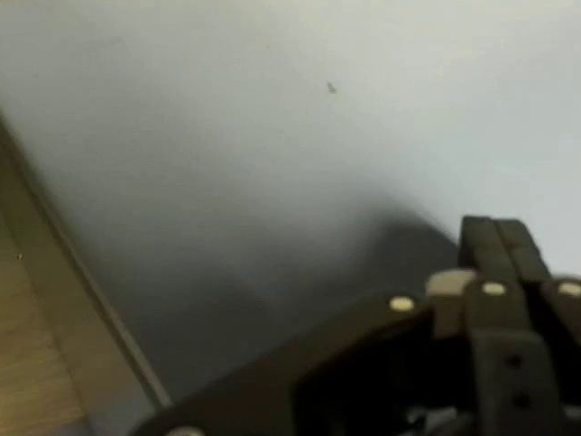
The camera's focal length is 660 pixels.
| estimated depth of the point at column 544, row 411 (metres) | 0.084 |
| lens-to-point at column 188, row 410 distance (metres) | 0.095 |
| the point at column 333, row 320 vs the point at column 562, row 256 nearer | point at column 333, row 320 |
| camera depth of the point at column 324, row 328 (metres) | 0.115 |
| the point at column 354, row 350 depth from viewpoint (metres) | 0.107 |
